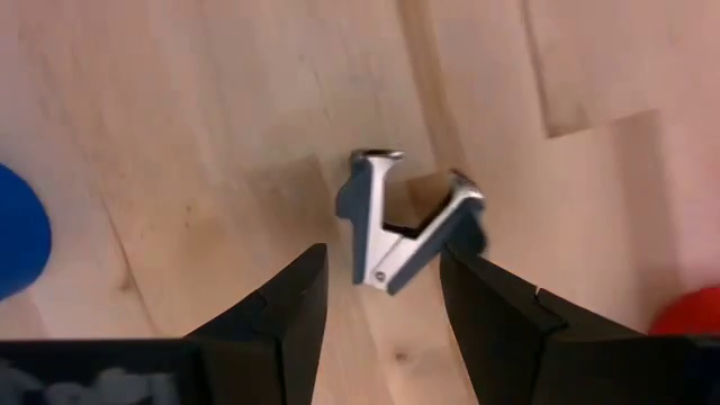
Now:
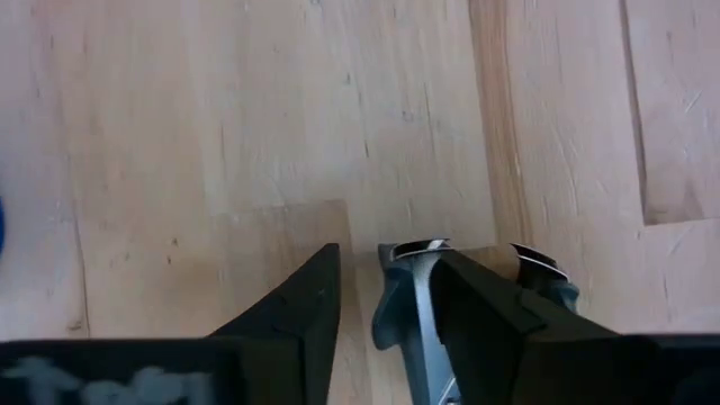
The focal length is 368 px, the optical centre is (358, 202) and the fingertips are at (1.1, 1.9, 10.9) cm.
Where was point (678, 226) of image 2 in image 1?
[572, 136]
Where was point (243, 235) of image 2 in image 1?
[241, 196]
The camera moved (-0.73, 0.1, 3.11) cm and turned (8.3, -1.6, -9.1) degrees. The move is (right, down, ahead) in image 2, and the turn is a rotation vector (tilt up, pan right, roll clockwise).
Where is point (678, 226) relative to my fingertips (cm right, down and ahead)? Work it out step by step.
Same point in image 1: (572, 136)
Lens distortion: small
Corrected for the turn = (572, 136) rotated by (-8.3, 1.6, 9.1) degrees = (588, 225)
Parallax in x = 588 - 678 = -90 px
Pixels from centre = 588 - 358 = 230 px
Depth = (focal length × move right - pixels from centre × move ahead) / parallax = (368 × (-0.73) - 230 × 3.11) / (-90) = (-268.64 - 715.3) / (-90) = -983.94 / (-90) = 10.9 cm
Right of the camera = (x - centre x) × depth / focal length = (678 - 358) × 10.9 / 368 = 9.5 cm
Down from the camera = (y - centre y) × depth / focal length = (226 - 202) × 10.9 / 368 = 0.7 cm
Offset = (right, down, depth) - fingertips = (9.5, 0.7, 10.9) - (1.1, 1.9, 10.9) = (8.4, -1.2, 0.0) cm
If I closed now, would that point be between the fingertips? no
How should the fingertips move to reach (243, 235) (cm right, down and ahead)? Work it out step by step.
Same point in image 1: (241, 196)
Lens distortion: small
Corrected for the turn = (241, 196) rotated by (-8.3, 1.6, 9.1) degrees = (250, 232)
Parallax in x = 250 - 243 = 7 px, too small to triangulate
Estimated depth ≈ 11.3 cm
Right of the camera = (x - centre x) × depth / focal length = (243 - 358) × 11.3 / 368 = -3.5 cm
Down from the camera = (y - centre y) × depth / focal length = (235 - 202) × 11.3 / 368 = 1.0 cm
Offset = (right, down, depth) - fingertips = (-3.5, 1.0, 11.3) - (1.1, 1.9, 10.9) = (-4.6, -0.9, 0.4) cm
If I closed now, would that point be between the fingertips? maybe
